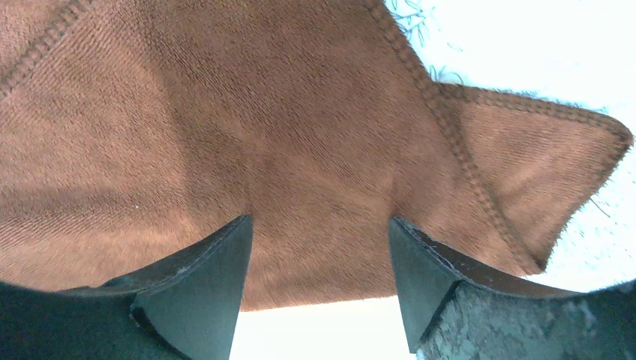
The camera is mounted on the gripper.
Find the depth of the point at [63, 79].
132mm
Is the point at [36, 175] out past 400mm from the camera?
no
Quick sanity check: the point at [334, 228] more than 130mm out from the camera?
yes
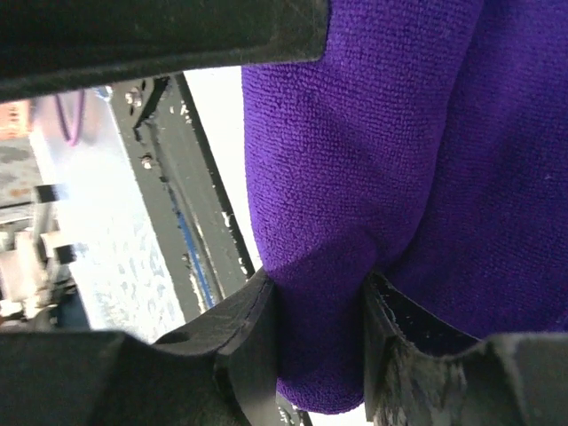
Find the depth of the point at [221, 285].
276mm
Is the point at [491, 217] out past 200mm from the camera?
no
Quick sanity check: the point at [12, 225] more than 5000mm out from the camera?
no
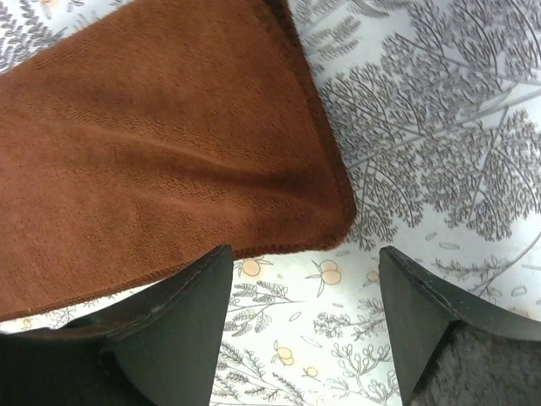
Find the depth of the point at [172, 24].
180mm
Is the point at [476, 170] out past 320mm from the camera?
no
Quick sanity check: the point at [307, 262] more than 130mm out from the camera?
yes
